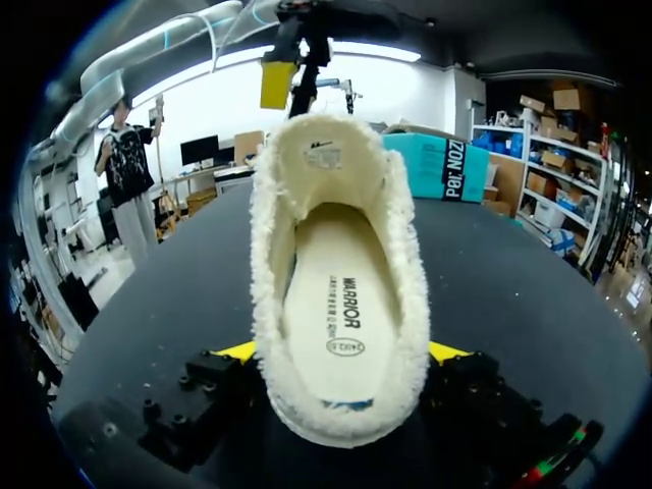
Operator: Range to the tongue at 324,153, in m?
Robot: It's about 0.118 m away.
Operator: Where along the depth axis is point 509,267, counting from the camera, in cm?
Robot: About 19.7 cm.
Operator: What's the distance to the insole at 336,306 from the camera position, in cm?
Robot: The depth is 11.3 cm.
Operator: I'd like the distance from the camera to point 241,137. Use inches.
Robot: Estimated at 57.4 in.
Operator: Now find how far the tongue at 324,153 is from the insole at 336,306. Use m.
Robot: approx 0.090 m
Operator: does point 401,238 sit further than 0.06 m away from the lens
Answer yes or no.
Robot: Yes
